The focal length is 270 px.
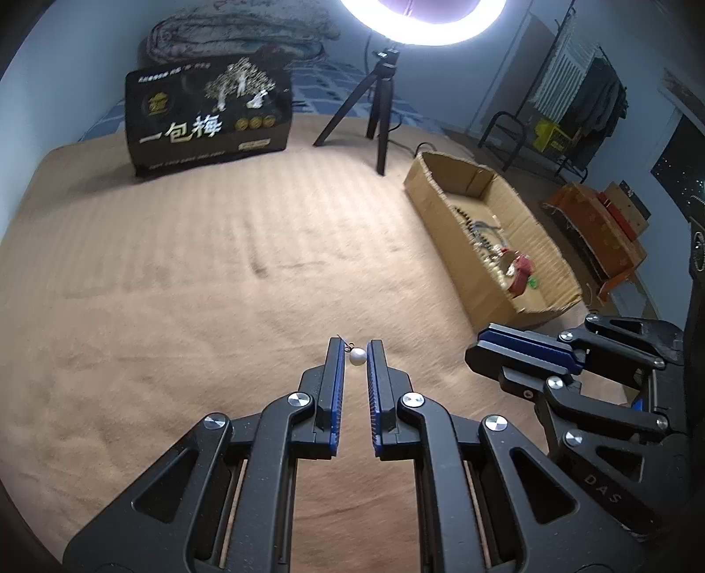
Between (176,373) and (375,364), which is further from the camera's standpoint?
(176,373)

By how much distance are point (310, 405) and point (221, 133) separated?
1.178 ft

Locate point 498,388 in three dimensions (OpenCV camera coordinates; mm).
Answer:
(145, 111, 227)

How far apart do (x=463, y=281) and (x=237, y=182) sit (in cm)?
29.5

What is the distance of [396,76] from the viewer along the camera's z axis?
1.435 m

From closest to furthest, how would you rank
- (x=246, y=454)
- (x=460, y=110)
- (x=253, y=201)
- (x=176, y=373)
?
(x=246, y=454)
(x=176, y=373)
(x=253, y=201)
(x=460, y=110)

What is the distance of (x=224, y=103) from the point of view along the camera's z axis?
0.278 meters

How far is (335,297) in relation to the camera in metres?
0.245

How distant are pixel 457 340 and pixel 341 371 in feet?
0.621

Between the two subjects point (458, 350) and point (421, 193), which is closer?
point (458, 350)

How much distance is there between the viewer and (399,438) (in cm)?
6.9

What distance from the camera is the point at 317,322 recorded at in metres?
0.224

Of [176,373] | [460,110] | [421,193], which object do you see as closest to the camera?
[176,373]

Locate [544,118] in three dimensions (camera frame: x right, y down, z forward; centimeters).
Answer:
(156.0, -130.0, 151.6)

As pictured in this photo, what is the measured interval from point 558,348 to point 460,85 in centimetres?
219.8

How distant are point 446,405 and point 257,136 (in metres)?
0.400

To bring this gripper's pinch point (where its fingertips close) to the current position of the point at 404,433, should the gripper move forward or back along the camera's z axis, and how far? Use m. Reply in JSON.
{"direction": "back", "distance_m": 0.060}

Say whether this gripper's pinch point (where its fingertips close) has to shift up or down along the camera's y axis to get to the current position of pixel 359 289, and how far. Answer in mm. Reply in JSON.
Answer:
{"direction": "up", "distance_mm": 24}

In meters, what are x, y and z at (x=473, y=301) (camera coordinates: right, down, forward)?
(0.123, 0.024, 0.259)

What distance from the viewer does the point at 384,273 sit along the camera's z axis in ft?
0.906

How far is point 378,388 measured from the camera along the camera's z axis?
0.087 metres

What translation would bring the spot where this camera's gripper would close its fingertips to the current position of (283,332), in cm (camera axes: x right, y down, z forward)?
(-5.6, 0.9, 8.1)

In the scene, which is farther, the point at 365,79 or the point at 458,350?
the point at 365,79

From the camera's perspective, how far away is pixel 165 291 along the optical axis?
19.9 centimetres

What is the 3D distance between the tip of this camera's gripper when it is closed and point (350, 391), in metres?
0.084

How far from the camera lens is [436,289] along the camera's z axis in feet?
0.926

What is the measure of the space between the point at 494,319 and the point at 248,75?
0.418 metres
